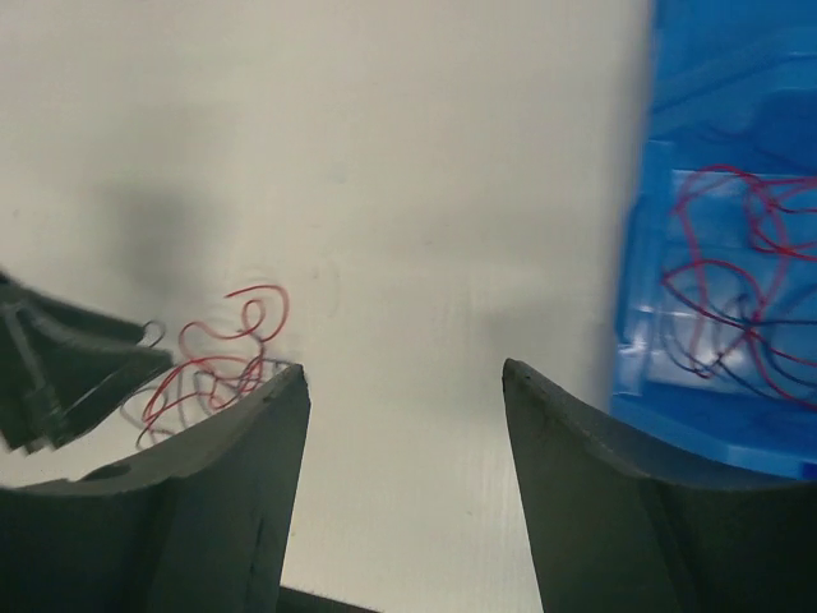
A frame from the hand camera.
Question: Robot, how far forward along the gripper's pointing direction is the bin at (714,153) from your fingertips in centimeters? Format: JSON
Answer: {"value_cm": 14.0}

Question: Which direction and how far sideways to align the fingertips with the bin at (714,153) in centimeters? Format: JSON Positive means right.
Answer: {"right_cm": 15.5}

